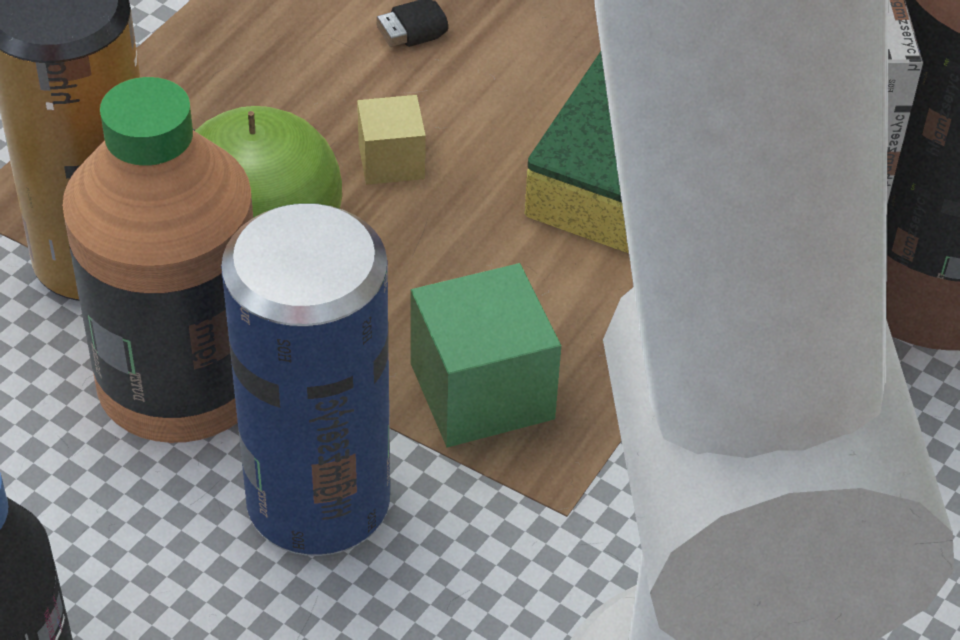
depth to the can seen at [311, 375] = 0.64 m
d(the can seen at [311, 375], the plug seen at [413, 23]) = 0.30 m
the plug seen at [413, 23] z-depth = 0.90 m
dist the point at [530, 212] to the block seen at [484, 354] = 0.12 m
